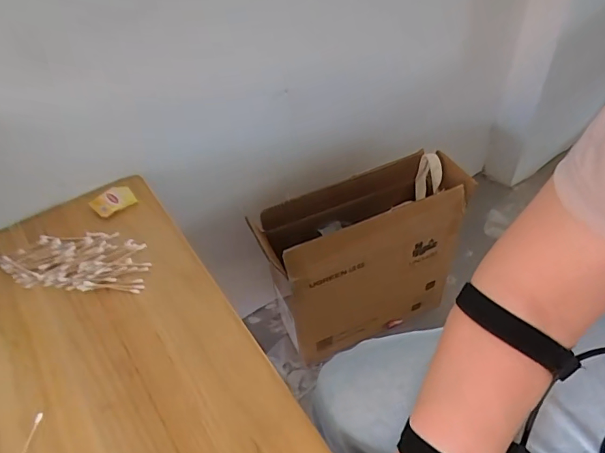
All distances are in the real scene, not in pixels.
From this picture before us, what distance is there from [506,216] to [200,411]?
3.451 ft

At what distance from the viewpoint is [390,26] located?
31.85 inches

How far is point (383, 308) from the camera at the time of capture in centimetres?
98.3

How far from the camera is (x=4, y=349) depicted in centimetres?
52.9

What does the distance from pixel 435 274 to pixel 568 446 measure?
59.3cm

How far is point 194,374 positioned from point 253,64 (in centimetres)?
40.4

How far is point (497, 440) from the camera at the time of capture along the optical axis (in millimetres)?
314

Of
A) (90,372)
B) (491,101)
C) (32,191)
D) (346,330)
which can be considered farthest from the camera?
(491,101)

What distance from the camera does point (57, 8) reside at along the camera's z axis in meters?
0.42

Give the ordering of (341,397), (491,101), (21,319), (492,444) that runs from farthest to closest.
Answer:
1. (491,101)
2. (21,319)
3. (341,397)
4. (492,444)

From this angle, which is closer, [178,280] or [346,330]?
[178,280]

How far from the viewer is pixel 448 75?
1072 mm

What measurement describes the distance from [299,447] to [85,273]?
13.34 inches

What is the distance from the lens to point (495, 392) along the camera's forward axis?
31.2 cm

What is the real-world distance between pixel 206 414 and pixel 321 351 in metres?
0.54

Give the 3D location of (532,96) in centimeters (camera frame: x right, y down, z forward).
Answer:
(60.5, -34.3, 114.3)

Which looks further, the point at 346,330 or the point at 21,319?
the point at 346,330

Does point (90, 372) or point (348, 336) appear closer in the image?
point (90, 372)

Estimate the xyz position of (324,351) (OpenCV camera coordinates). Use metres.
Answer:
(0.050, 0.271, 0.979)

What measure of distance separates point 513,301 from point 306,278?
502 mm

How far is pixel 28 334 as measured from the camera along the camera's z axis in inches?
21.21

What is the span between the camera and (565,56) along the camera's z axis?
1.11 m

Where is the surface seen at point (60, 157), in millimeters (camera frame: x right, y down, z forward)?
(-350, -101, 683)
